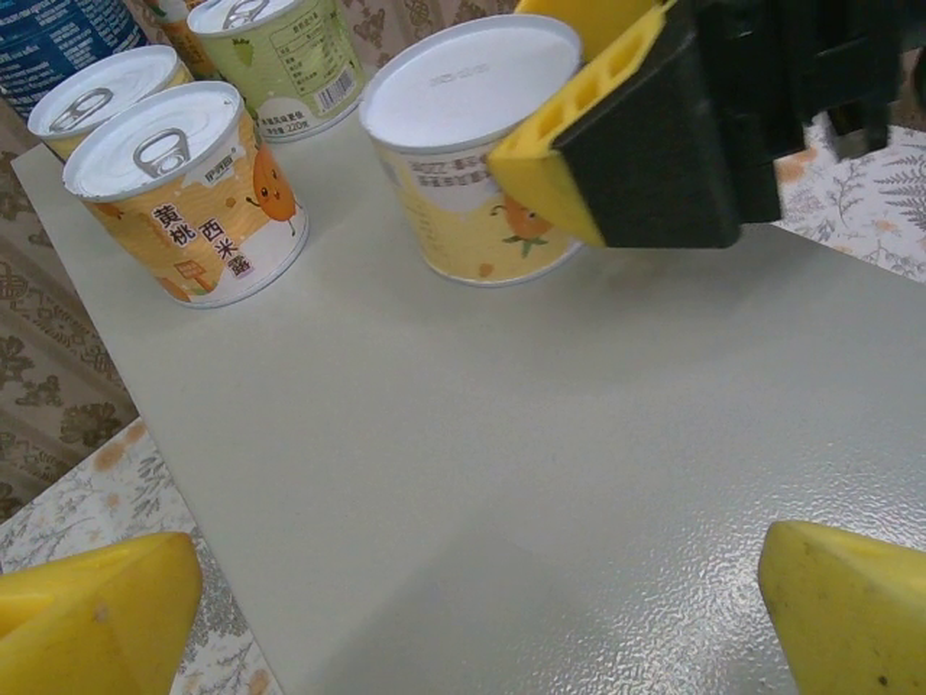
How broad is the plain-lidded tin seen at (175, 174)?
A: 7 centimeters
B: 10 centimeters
A
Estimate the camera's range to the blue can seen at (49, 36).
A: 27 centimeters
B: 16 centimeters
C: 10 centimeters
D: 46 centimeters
A
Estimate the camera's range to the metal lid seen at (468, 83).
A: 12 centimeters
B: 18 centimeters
B
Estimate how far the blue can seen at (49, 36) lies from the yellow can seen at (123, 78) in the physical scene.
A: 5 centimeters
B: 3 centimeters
A
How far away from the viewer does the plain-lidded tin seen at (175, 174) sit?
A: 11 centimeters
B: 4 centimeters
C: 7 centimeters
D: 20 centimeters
D
